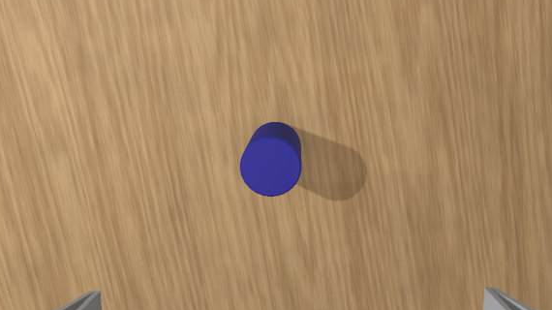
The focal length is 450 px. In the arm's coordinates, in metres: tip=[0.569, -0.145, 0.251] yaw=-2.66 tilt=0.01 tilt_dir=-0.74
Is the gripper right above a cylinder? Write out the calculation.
Cylinder: at (272, 160)
Spot straight below the gripper: (296, 124)
Error right in the image ~ -0.019 m
Error up in the image ~ -0.017 m
Image right, in the arm's axes = (cos(yaw), sin(yaw)) = (cos(-2.66), sin(-2.66)) = (-0.886, -0.463)
Image up, in the arm's axes = (-sin(yaw), cos(yaw)) = (0.463, -0.886)
Move = error right * image right + error up * image up = -0.019 * (-0.886, -0.463) + (-0.017) * (0.463, -0.886) = (0.009, 0.024) m
Goal = tip + move = (0.569, -0.145) + (0.009, 0.024) = (0.578, -0.121) m
Length of the move = sqrt(0.009**2 + 0.024**2) = 0.026 m
Lined up (within 0.02 m)? 0.026 >= 0.02, so no
